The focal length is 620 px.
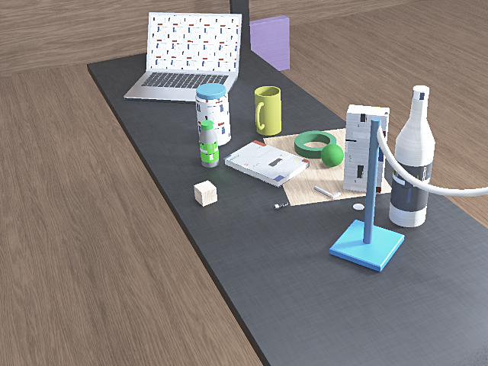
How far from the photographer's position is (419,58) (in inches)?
166.77

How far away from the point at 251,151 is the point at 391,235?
468mm

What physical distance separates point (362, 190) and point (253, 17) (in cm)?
360.4

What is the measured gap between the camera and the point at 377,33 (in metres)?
4.688

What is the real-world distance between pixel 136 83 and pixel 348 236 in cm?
102.7

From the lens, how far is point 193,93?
1931 mm

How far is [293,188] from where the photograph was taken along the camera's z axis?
4.809ft

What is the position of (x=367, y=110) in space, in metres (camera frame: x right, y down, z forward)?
(0.267, -0.158, 1.350)

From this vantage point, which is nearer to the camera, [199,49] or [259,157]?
[259,157]

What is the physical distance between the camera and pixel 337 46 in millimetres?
4498

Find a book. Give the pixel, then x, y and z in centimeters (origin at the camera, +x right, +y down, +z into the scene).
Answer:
(267,163), at (5.7, -4.8, 153.7)

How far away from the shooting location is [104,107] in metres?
3.815

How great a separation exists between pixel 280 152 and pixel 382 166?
0.955 feet

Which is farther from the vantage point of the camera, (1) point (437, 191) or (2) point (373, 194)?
(2) point (373, 194)

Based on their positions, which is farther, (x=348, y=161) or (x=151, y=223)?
(x=151, y=223)

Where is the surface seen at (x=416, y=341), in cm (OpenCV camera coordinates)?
(29.1, 26.7, 104.9)

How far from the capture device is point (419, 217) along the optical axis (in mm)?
1310

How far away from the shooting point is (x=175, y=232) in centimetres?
268.9
